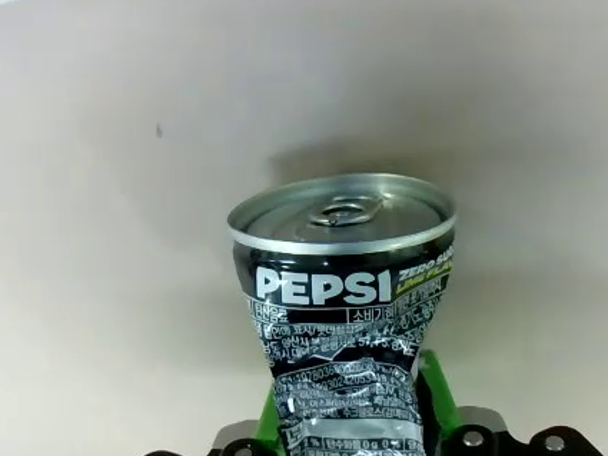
- Out of the dented black metal can seen at (342, 345) and point (604, 415), which one is the farther away? Use a full sentence.
- Of the dented black metal can seen at (342, 345) and point (604, 415), the more distant from the viewpoint is point (604, 415).
- Guess how far point (312, 309) is from the lens. Report lengths in meters. Use a full sentence.
- By my estimate, point (312, 309) is 0.114 m from the camera.
- what is distance of point (83, 226) to the camera
Report lengths in meters. Use a full sentence.
- Looking through the camera, point (83, 226) is about 0.156 m away.
- Need depth of point (554, 256) from the camera. Report lengths in meters. Use a full sentence.
- The z-distance from the camera to point (554, 256) is 0.144 m.
- How much distance separates the camera from point (369, 142)? Report lengths in meters. Use a full sentence.
- In this image, the depth of point (369, 142) is roughly 0.138 m.
- Please report the distance between the lens and point (113, 62). Report lengths in meters. Use a full sentence.
- Measured from the camera, point (113, 62) is 0.137 m away.
- I'd like the distance from the camera to point (442, 249). Report lengths in meters. Use a full sentence.
- The camera depth at point (442, 249) is 0.114 m.
- From point (83, 226), how far is the dented black metal can seen at (342, 345)? Report lengths in meters. Use a full sentence.
- A straight line from point (83, 226) to the dented black metal can seen at (342, 345) would be 0.093 m long.
